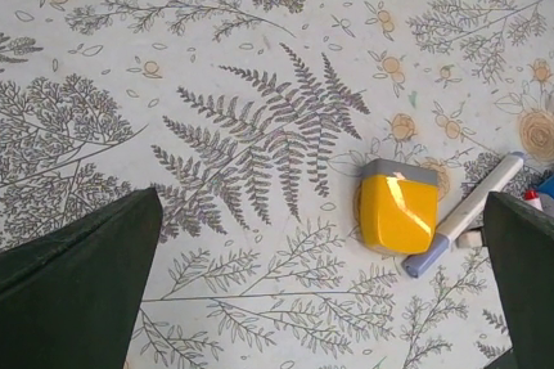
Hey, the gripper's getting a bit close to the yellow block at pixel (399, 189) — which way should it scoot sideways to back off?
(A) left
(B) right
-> (A)
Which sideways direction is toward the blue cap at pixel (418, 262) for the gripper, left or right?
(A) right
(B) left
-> (A)
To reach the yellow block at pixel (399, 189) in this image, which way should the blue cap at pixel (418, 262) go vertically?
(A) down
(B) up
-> (B)
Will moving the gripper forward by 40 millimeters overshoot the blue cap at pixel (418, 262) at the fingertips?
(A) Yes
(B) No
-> (B)
